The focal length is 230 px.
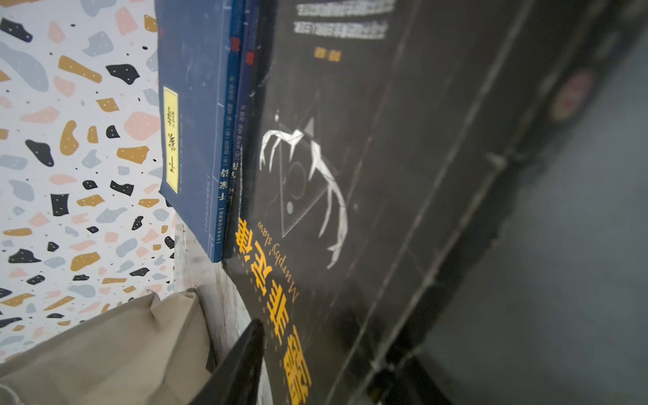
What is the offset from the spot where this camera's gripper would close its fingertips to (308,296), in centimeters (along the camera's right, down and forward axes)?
(-0.6, -0.8, 1.5)

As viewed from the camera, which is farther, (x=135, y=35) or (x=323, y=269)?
(x=135, y=35)

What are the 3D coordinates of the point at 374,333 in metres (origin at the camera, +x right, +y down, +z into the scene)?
(0.020, 0.045, 0.083)

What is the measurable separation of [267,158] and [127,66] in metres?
0.453

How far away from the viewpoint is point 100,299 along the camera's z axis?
2.034ft

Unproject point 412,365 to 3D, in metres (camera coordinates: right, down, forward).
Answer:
(0.028, 0.046, 0.068)

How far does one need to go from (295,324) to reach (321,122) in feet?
0.312

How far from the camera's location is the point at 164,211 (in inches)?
22.98

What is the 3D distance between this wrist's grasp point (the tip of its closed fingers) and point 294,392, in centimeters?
5.5

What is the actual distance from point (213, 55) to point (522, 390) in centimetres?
20.1

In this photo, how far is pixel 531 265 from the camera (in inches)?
2.28

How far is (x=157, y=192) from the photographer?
1.797ft

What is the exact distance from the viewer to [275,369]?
0.450 ft

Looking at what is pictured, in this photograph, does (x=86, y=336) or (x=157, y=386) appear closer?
(x=157, y=386)

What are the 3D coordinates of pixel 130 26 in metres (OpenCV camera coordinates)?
(-0.313, -0.269, 0.375)

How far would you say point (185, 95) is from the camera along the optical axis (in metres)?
0.183

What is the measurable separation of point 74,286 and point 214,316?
0.526 meters

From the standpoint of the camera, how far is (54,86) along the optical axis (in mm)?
367

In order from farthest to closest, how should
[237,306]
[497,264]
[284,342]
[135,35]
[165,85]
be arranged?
[135,35] > [237,306] > [165,85] > [284,342] > [497,264]

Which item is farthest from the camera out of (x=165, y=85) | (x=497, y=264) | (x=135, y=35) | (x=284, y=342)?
(x=135, y=35)

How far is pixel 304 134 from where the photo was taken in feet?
0.337

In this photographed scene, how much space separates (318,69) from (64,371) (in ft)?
1.142

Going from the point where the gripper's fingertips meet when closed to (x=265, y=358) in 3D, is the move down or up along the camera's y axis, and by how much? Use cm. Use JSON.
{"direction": "down", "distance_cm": 4.5}

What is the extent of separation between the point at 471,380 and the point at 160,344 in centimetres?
34.2

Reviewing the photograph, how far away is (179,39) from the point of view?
0.176m

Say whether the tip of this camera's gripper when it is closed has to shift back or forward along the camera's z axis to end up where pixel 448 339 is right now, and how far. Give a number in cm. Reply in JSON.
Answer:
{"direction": "back", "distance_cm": 2.0}

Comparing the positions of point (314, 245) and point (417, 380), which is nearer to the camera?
point (417, 380)
